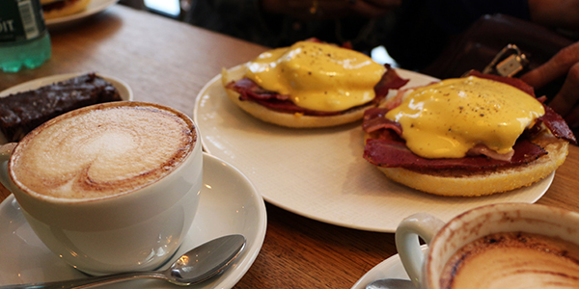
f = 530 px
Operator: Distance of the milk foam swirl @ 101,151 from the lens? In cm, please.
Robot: 22.8
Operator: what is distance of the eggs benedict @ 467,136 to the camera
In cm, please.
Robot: 32.8
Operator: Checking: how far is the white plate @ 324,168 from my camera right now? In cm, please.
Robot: 35.1
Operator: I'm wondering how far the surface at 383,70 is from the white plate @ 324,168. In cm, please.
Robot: 11.2
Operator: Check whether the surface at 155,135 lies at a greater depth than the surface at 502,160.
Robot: No
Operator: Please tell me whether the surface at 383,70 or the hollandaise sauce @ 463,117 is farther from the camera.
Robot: surface at 383,70
